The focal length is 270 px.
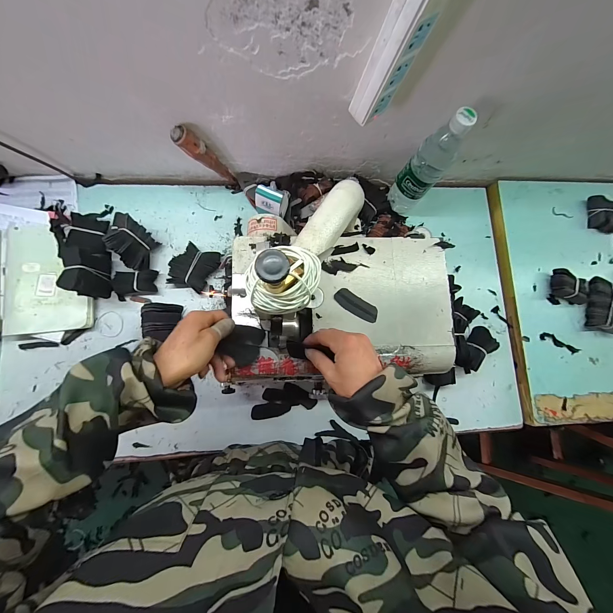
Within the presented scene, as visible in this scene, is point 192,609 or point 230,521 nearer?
point 192,609

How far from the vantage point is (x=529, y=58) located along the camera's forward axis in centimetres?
38.7

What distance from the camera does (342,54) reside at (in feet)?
1.11

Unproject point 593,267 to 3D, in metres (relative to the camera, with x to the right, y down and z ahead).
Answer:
(0.656, -0.090, 0.608)

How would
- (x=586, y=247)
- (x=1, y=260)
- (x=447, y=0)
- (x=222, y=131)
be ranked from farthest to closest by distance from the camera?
1. (x=586, y=247)
2. (x=1, y=260)
3. (x=222, y=131)
4. (x=447, y=0)

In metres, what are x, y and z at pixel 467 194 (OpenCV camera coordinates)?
(0.373, -0.261, 0.618)

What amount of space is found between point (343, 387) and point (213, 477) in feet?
0.56

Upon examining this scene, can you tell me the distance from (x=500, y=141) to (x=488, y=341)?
1.279 feet

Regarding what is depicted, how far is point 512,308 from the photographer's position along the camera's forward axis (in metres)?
0.58

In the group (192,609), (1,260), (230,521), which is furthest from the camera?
(1,260)

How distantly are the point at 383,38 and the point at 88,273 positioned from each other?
0.54m

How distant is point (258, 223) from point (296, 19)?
0.774 ft

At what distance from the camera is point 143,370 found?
262 millimetres

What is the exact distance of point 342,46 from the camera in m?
0.33

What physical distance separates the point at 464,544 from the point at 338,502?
0.12 m

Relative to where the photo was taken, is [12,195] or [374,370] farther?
[12,195]

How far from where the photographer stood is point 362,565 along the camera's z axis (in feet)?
0.68

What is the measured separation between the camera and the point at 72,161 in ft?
1.70

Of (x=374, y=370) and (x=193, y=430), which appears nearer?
(x=374, y=370)

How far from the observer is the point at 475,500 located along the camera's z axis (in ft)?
0.92

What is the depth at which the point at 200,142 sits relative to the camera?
452 mm

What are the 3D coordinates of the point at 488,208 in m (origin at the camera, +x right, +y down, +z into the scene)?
(0.425, -0.229, 0.622)

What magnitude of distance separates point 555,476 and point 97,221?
1.85 meters
